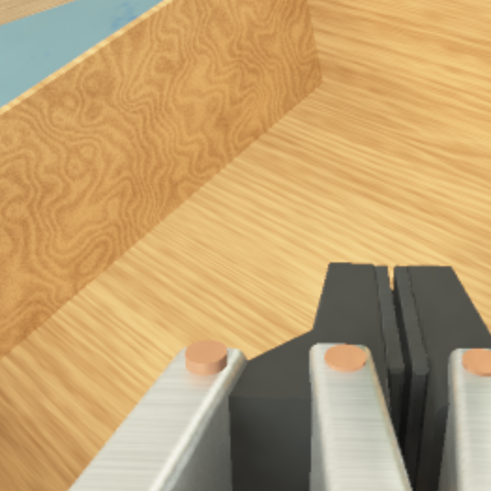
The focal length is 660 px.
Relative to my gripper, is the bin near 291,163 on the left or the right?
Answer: Horizontally, the bin near 291,163 is offset from the gripper to the left.
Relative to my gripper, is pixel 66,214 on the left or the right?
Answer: Horizontally, pixel 66,214 is offset from the gripper to the left.
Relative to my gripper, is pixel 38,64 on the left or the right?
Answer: Horizontally, pixel 38,64 is offset from the gripper to the left.
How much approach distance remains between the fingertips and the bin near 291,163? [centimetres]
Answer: The gripper's remaining advance to be level with the bin near 291,163 is 15.7cm.
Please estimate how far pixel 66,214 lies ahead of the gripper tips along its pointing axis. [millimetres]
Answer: In the gripper's forward direction, the gap from the tips to pixel 66,214 measures 107mm.
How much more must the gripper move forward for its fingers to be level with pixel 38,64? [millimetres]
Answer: In the gripper's forward direction, the gap from the tips to pixel 38,64 measures 263mm.
